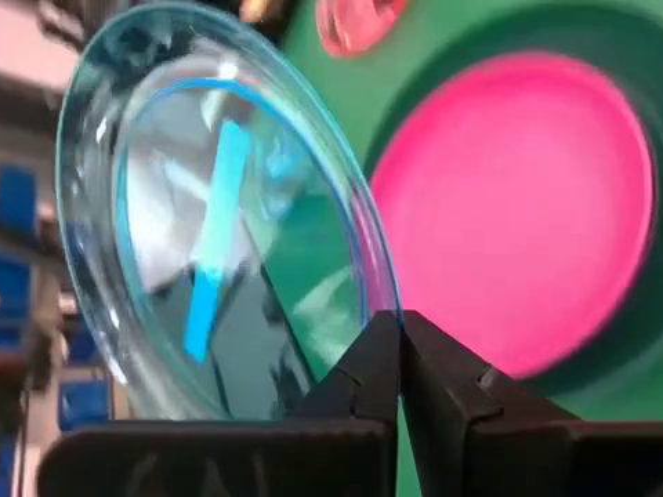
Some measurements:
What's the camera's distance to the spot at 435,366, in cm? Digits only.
7.5
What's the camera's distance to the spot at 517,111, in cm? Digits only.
26.0
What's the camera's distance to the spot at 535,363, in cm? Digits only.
21.7
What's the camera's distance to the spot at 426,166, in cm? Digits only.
31.2
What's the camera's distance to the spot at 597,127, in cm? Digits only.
22.1
